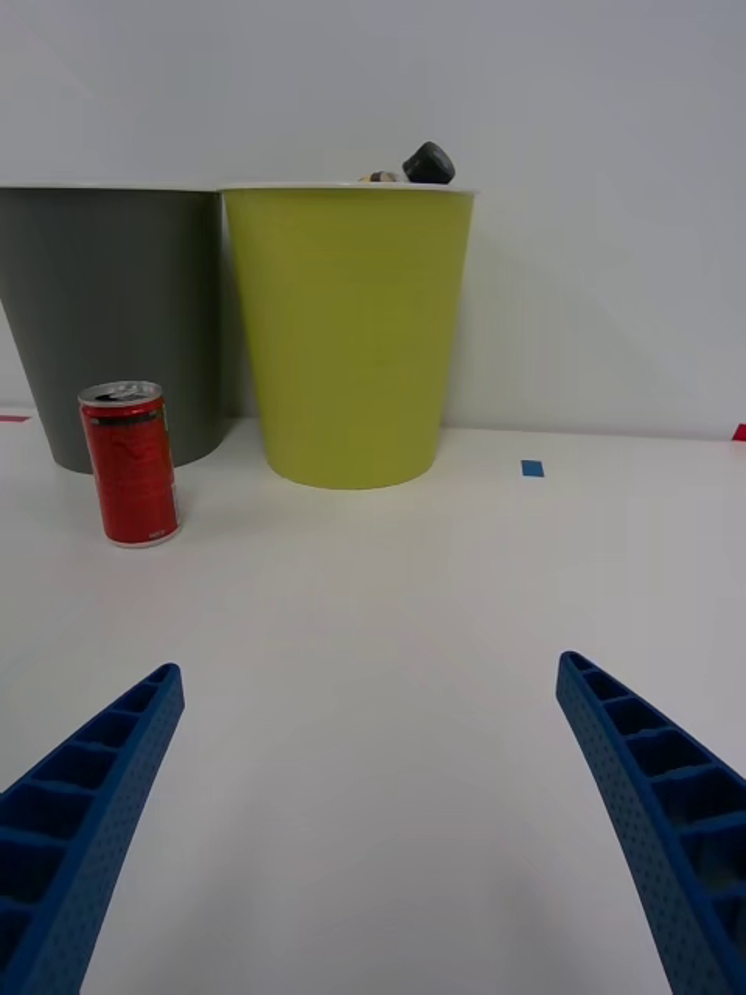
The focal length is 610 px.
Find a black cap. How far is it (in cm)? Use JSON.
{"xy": [428, 164], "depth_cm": 41.0}
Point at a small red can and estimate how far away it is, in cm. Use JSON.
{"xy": [128, 437], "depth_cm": 38.4}
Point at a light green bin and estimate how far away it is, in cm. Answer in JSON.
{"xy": [348, 322], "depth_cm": 44.5}
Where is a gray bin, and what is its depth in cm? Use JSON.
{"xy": [76, 288], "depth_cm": 45.0}
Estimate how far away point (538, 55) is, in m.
0.494
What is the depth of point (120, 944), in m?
0.198
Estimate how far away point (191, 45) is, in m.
0.518
